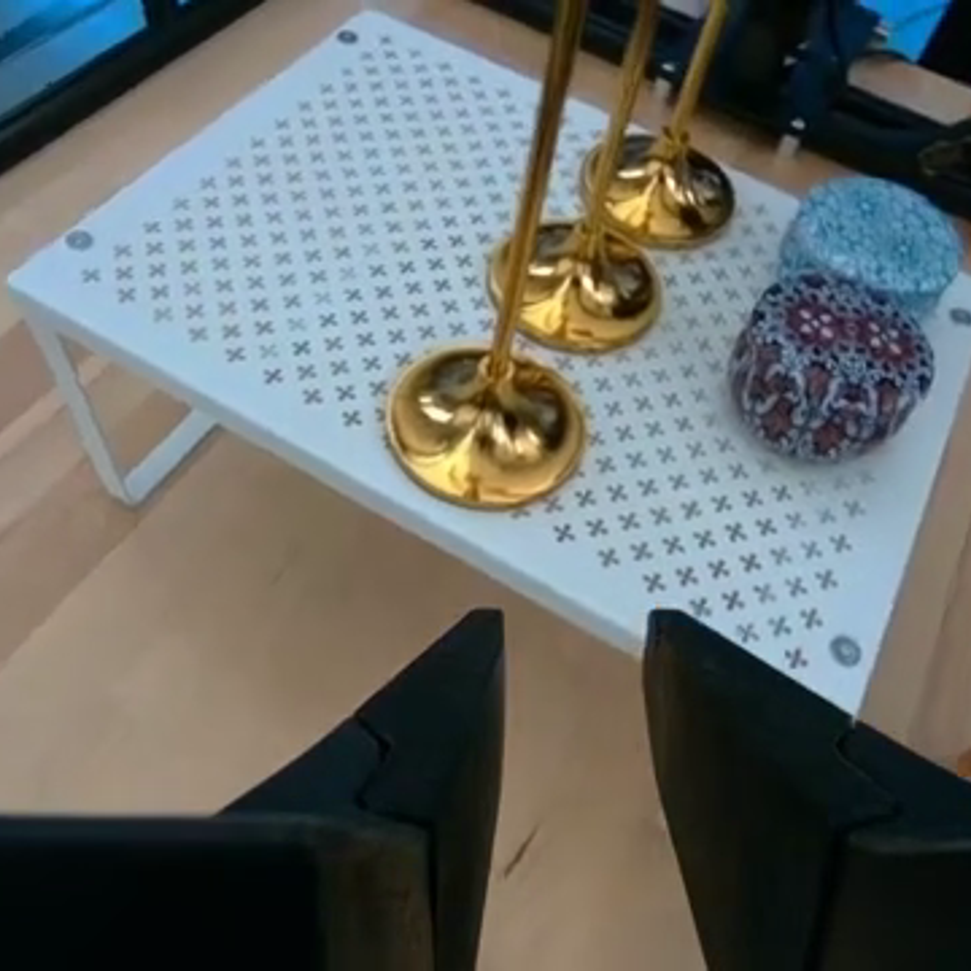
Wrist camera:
**Question:** how far forward along the approach axis is the candle stick holder seen at (486, 416) relative to the finger tips
Give it in cm. No need to be exact. Tell me briefly.
**Answer:** 18cm from the fingertips.

**Question:** What direction, left or right, puts the gripper in line with the candle stick holder seen at (486, 416)? Tell me briefly.
**Answer:** The candle stick holder seen at (486, 416)? left.

